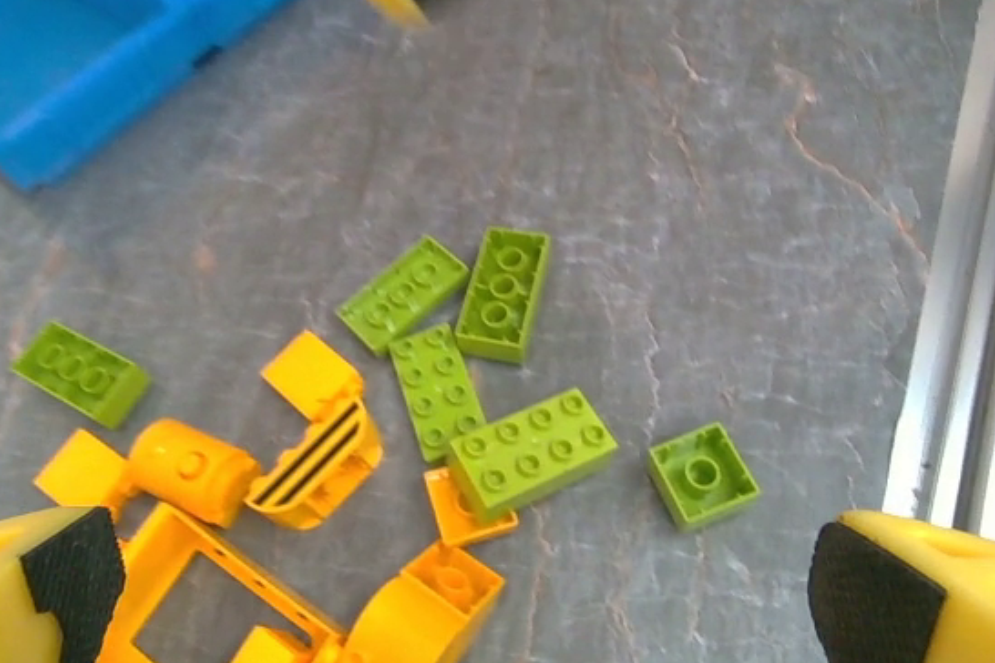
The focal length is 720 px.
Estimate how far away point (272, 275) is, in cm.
39.9
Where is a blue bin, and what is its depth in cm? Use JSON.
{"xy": [37, 28], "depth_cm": 56.0}
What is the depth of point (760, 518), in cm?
29.2
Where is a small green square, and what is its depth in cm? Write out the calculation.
Pixel: (702, 476)
Edge pixels: (662, 495), (739, 456)
Apparent size = √((739 - 662)² + (495 - 456)²) = 86 px
Physical size ≈ 3.4 cm
Depth = focal length × physical size / apparent size = 720 × 3.4 / 86 = 28.5 cm
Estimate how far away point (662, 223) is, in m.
0.378
